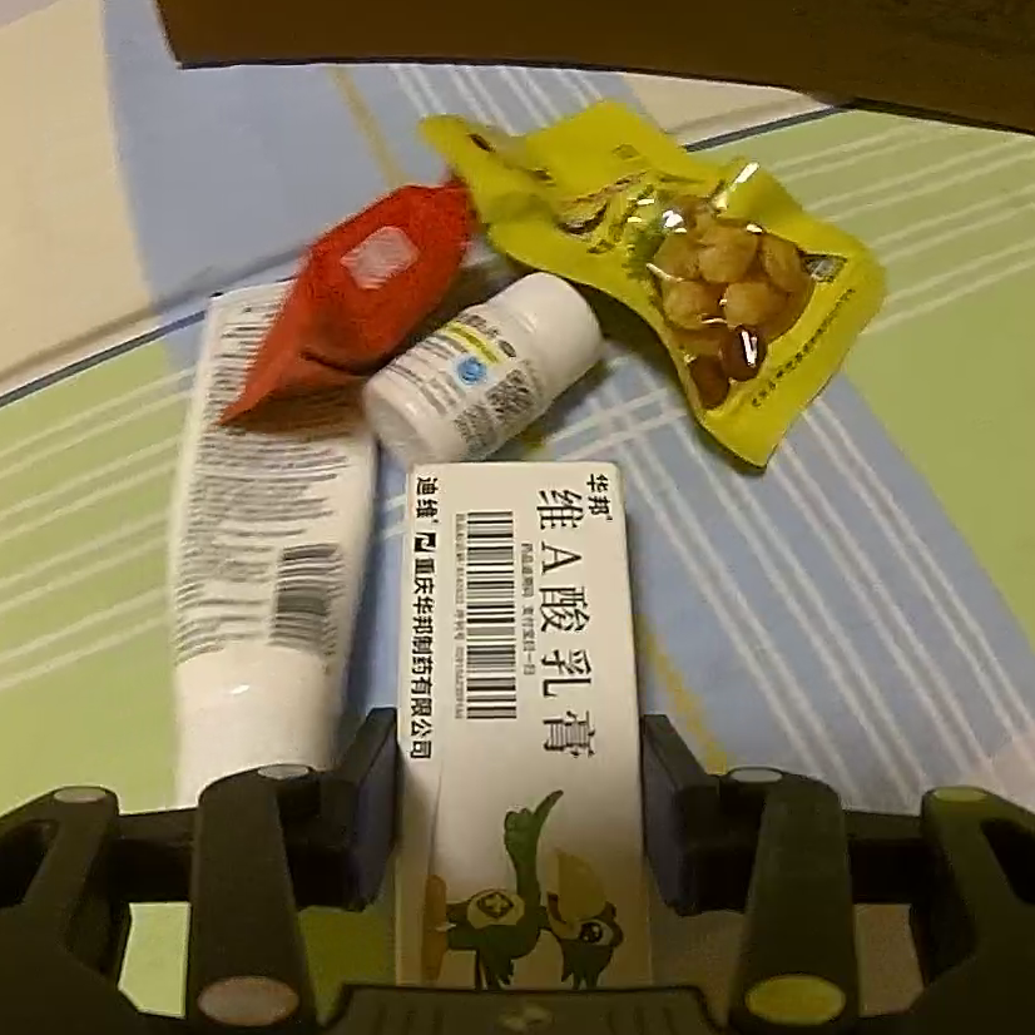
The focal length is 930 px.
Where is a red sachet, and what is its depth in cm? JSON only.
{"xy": [375, 275], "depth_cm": 17.8}
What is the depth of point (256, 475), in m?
0.190
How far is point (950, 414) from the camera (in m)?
0.210
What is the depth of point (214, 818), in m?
0.090
